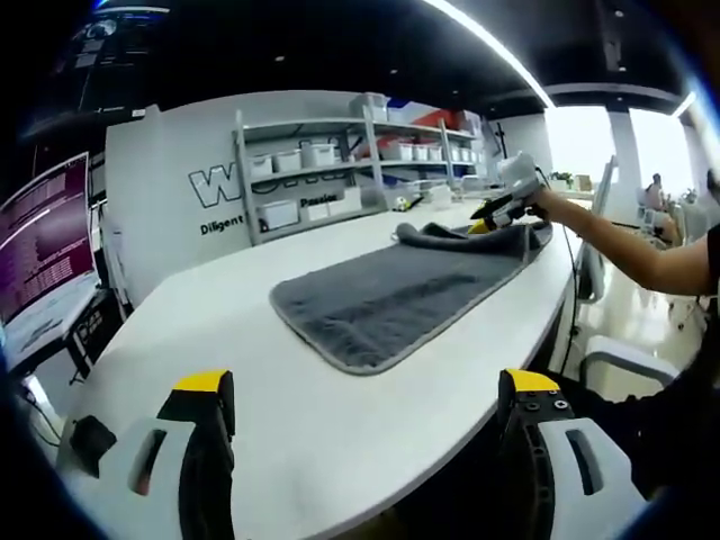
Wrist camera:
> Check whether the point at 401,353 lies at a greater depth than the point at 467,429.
yes
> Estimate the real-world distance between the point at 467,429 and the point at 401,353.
96 mm
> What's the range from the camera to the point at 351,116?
2898 mm
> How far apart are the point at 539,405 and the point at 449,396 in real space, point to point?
94 mm
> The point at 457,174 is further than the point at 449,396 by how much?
4317 mm
